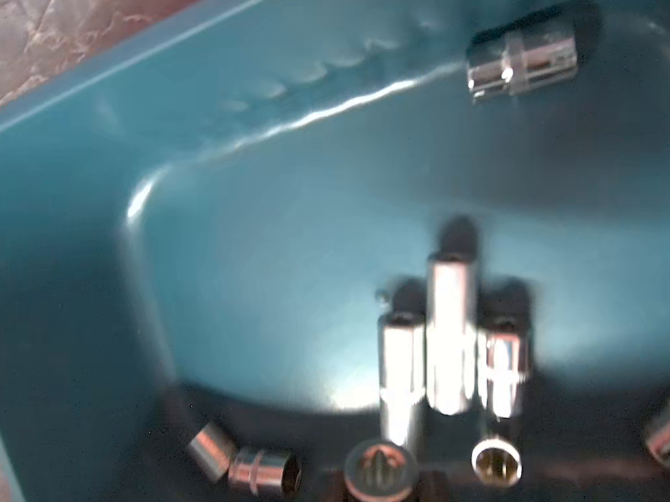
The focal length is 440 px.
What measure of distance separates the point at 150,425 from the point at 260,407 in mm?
48

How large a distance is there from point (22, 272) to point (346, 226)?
115 millimetres

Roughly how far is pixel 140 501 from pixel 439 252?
150mm

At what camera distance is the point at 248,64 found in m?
0.123

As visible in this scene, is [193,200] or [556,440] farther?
[193,200]

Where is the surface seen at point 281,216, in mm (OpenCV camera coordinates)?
(-20, -13, 173)

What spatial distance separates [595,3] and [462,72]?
40 millimetres

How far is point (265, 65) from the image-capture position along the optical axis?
0.125 meters

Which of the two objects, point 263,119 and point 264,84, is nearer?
point 264,84

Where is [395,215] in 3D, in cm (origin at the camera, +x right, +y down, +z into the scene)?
(2.2, -1.2, 15.6)

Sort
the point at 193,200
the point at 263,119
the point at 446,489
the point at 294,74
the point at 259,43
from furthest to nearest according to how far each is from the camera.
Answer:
1. the point at 193,200
2. the point at 263,119
3. the point at 294,74
4. the point at 259,43
5. the point at 446,489

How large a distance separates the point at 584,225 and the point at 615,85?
0.128 ft

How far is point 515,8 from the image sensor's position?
11.9 cm

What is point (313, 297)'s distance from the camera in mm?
175

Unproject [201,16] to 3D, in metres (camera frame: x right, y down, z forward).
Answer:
(-0.028, -0.047, 0.098)

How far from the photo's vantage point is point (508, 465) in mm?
136

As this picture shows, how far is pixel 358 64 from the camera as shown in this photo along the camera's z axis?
0.139 meters

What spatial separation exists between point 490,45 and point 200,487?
0.647 ft

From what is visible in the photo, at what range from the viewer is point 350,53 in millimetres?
130

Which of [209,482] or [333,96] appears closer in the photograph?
[333,96]

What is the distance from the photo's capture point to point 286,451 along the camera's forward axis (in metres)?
0.191

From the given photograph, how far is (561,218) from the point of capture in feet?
0.440

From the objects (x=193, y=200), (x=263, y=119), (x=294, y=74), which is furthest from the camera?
(x=193, y=200)
